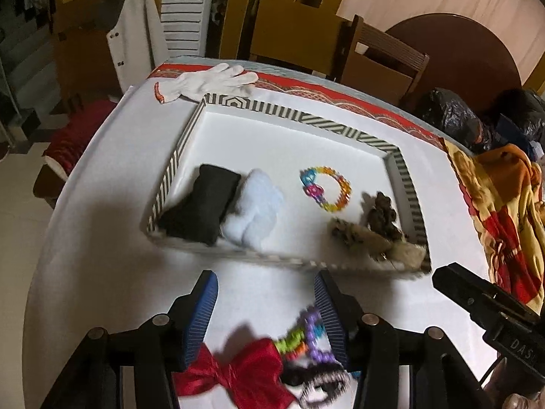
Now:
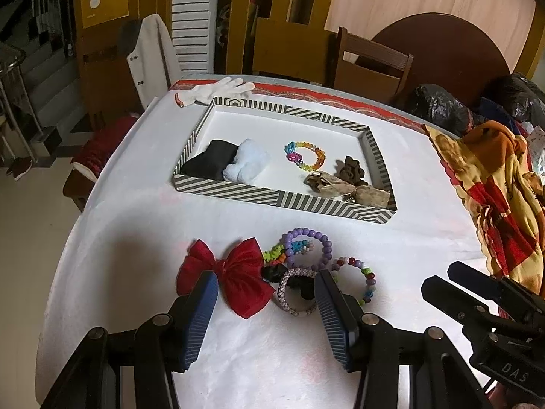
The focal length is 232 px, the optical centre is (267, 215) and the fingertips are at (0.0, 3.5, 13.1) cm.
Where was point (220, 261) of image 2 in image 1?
[223, 364]
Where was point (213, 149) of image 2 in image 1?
[205, 185]
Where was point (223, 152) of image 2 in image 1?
[219, 187]
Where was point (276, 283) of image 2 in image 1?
[296, 388]
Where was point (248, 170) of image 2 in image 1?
[259, 229]
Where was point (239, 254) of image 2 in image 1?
[251, 358]
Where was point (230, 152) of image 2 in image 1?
[230, 185]
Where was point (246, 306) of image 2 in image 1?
out of view
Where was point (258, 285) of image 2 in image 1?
[275, 395]
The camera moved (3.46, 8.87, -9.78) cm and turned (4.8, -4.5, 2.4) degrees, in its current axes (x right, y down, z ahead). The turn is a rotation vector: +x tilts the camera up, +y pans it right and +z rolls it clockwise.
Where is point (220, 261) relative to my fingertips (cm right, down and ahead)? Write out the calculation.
In image 1: (223, 364)
Lens distortion: too large to triangulate
Depth by eye ≈ 25.2 cm
Right of the camera ≈ -5.3 cm
Down from the camera ≈ 5.1 cm
Offset = (right, down, depth) − fingertips = (-5.3, 5.1, 25.2) − (0.0, 3.5, 13.1) = (-5.3, 1.6, 12.1) cm
Is that point where the fingertips would close? no
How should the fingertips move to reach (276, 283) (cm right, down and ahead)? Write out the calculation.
In image 1: (296, 388)
Lens distortion: too large to triangulate
Depth by eye ≈ 24.5 cm
Right of the camera ≈ 1.0 cm
Down from the camera ≈ 7.4 cm
Offset = (right, down, depth) − fingertips = (1.0, 7.4, 24.5) − (0.0, 3.5, 13.1) = (1.0, 3.9, 11.4) cm
Is that point where the fingertips would close? no
